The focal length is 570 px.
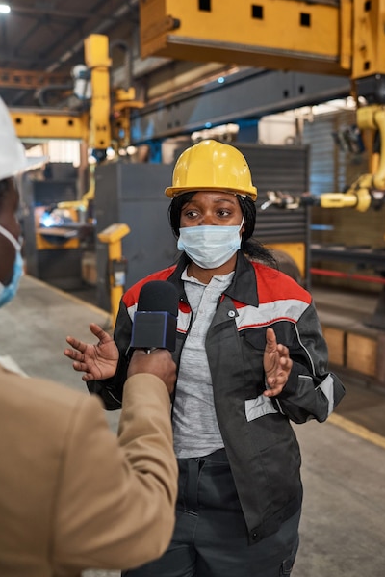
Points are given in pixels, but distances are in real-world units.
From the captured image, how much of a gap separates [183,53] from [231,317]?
3539mm

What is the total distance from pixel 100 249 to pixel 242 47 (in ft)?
10.2

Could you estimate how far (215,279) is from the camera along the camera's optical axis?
1740 mm

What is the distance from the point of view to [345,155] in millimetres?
10035

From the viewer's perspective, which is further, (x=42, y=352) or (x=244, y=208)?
(x=42, y=352)

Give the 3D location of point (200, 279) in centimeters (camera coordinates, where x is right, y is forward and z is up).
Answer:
(3, 180, 3)

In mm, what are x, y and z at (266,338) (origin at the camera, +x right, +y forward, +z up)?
(200, 1561, -136)

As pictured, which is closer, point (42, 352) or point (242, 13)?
point (242, 13)

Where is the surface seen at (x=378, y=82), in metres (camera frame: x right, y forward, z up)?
(1.62, 4.99, 1.79)

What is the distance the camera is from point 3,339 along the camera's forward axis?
6652 millimetres

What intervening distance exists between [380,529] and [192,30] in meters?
3.56

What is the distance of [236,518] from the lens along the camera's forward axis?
1.56 meters

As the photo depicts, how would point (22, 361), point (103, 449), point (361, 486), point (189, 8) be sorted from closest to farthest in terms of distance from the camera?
point (103, 449) → point (361, 486) → point (189, 8) → point (22, 361)

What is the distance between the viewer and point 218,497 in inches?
61.3

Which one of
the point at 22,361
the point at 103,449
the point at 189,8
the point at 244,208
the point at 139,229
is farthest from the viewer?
the point at 139,229

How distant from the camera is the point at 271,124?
10.7 metres

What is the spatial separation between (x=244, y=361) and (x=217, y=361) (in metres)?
0.08

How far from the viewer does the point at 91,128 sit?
29.4 feet

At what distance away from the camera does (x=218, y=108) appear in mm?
7542

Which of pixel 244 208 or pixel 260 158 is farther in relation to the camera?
pixel 260 158

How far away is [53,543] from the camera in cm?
79

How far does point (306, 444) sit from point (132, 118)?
7.33 metres

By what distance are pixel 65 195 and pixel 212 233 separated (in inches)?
458
